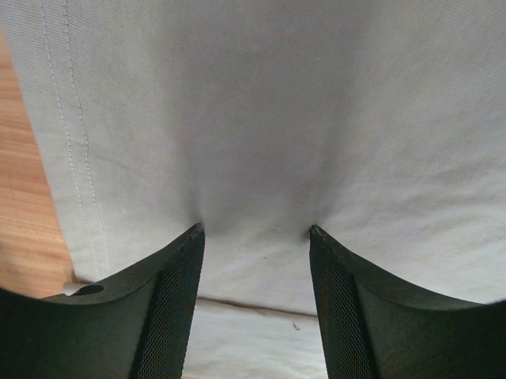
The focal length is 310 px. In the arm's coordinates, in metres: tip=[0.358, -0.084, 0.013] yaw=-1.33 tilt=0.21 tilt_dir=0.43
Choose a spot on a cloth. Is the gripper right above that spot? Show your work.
Cloth: at (261, 120)
Spot straight below the gripper: (256, 230)
Gap right in the picture ≈ 0.002 m
Gap up in the picture ≈ 0.058 m
Picture right, in the arm's axes = (cos(yaw), sin(yaw)) = (cos(-1.33), sin(-1.33)) = (0.238, -0.971)
Picture up, in the arm's axes = (-sin(yaw), cos(yaw)) = (0.971, 0.238)
Move = gap right * picture right + gap up * picture up = 0.002 * (0.238, -0.971) + 0.058 * (0.971, 0.238) = (0.057, 0.012) m
Target = tip + move = (0.358, -0.084) + (0.057, 0.012) = (0.415, -0.072) m
Distance to move = sqrt(0.057^2 + 0.012^2) = 0.058 m
Lined up (within 0.02 m)? 0.058 >= 0.02, so no
